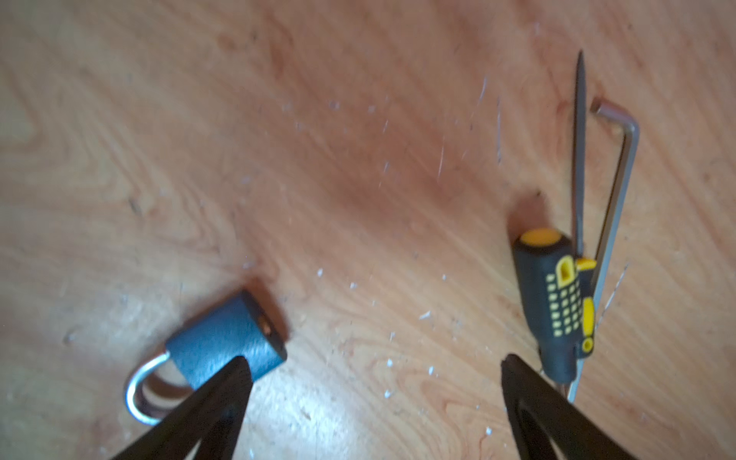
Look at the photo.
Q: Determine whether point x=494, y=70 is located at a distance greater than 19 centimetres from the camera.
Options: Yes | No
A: No
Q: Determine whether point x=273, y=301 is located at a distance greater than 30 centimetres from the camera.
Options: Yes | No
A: No
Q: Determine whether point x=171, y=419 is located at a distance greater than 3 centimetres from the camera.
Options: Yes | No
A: Yes
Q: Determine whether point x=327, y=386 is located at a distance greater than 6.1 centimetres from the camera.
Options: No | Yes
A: Yes
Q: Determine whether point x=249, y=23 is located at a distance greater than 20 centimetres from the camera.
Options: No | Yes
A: No
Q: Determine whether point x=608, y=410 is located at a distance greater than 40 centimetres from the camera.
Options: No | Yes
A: No
